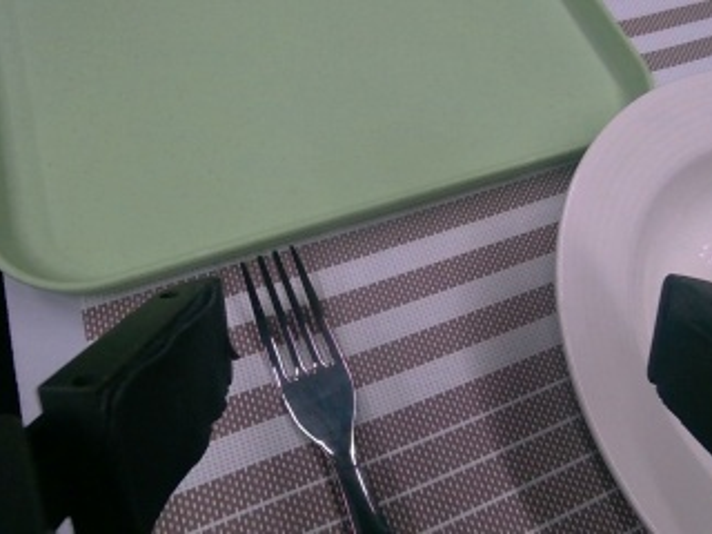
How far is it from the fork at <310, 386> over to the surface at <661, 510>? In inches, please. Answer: 4.2
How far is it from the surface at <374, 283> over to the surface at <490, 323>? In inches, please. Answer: 1.8
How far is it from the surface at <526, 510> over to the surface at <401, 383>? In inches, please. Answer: 2.2
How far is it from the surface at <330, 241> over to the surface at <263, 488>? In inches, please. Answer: 3.4
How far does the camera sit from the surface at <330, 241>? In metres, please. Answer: 0.183
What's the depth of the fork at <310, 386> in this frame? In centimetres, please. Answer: 16.1
